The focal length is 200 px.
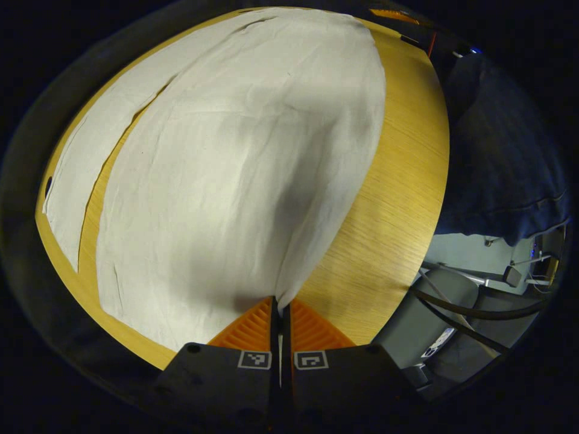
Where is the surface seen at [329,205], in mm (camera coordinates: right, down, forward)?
(29, -9, 137)

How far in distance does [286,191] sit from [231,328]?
0.111 metres

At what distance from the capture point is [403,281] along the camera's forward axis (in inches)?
5.35

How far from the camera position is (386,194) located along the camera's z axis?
141mm

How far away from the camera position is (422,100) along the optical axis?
0.147 m

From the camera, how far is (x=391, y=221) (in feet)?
0.457

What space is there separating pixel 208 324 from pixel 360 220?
0.162 metres

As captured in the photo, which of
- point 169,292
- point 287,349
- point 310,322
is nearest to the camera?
point 287,349

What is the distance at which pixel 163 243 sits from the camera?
137 mm

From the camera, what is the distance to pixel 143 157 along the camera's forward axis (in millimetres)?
142

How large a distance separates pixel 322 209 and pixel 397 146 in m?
0.099

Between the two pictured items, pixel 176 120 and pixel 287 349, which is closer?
pixel 287 349

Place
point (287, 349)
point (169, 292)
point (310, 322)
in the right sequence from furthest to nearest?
point (169, 292), point (310, 322), point (287, 349)

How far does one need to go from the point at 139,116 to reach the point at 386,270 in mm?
318

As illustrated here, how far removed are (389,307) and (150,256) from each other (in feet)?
0.710

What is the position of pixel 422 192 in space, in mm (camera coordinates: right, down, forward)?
(118, -25, 141)

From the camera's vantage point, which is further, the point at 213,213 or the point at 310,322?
the point at 213,213

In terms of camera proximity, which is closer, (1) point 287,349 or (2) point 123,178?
(1) point 287,349

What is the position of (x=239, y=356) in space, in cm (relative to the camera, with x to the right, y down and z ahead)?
(-2.1, 6.8, 6.1)

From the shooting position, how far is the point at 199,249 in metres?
0.138

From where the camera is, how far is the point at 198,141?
0.467 feet

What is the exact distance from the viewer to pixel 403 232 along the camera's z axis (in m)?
0.139

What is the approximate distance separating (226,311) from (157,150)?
0.176m
